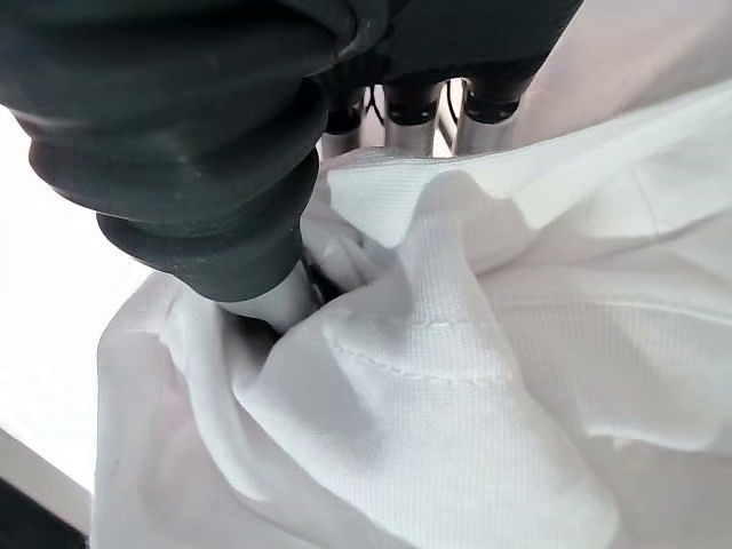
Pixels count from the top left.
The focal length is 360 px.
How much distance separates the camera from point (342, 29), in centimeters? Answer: roughly 4.6 cm
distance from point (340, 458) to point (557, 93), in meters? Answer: roughly 0.169 m
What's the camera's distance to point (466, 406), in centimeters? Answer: roughly 6.3 cm
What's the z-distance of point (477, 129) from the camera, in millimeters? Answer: roughly 91 mm
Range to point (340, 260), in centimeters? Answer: roughly 9.0 cm
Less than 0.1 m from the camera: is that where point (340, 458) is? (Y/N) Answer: Y
